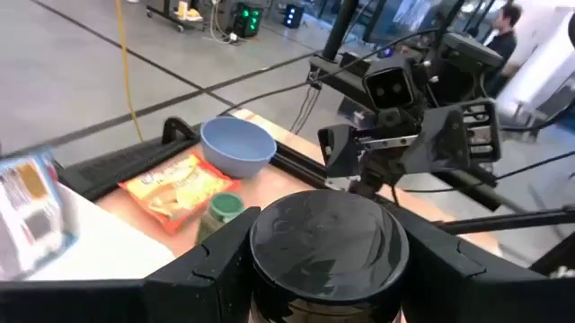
Q1. left/right distance from the fingertips to the green-capped container seen at (225, 208)
A1. left by 0.090m

Q2. In the direction the gripper is pointing, how far off is the green-capped container seen at (225, 208)?
A2. 0.221m

